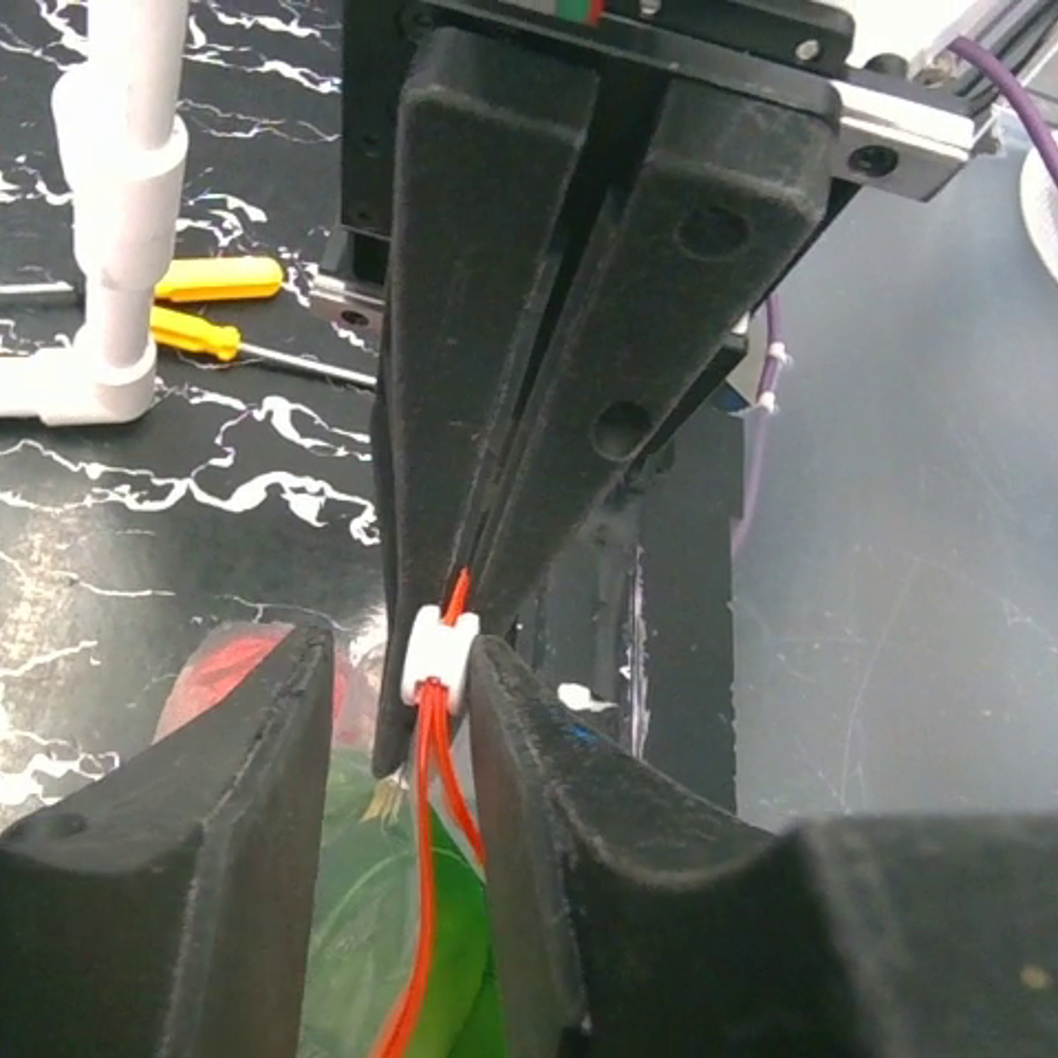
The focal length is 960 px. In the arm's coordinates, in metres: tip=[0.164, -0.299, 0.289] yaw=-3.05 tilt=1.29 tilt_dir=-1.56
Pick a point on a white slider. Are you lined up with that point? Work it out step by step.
White slider: at (441, 646)
Going straight down, the gripper lands at: (395, 651)
Error right in the picture ≈ 0.006 m
Error up in the picture ≈ 0.000 m
Picture right, in the arm's axes = (cos(yaw), sin(yaw)) = (cos(-3.05), sin(-3.05)) = (-0.996, -0.091)
Picture up, in the arm's axes = (-sin(yaw), cos(yaw)) = (0.091, -0.996)
Move = error right × picture right + error up × picture up = 0.006 × (-0.996, -0.091) + 0.000 × (0.091, -0.996) = (-0.006, -0.001) m
New position = tip + move = (0.164, -0.299) + (-0.006, -0.001) = (0.158, -0.300) m
Length of the move = √((-0.006)² + (-0.001)²) = 0.006 m
Lined up (within 0.02 m)? 0.006 < 0.02, so yes
